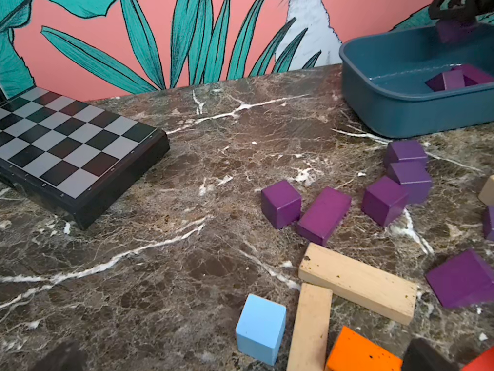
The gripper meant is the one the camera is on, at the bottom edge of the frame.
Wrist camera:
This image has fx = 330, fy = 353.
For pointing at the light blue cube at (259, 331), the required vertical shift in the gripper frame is down.
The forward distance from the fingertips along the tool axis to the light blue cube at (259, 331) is 9.2 cm.
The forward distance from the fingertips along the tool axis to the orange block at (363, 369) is 6.8 cm.
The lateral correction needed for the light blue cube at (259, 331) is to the right.
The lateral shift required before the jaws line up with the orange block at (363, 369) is 7.7 cm to the right.
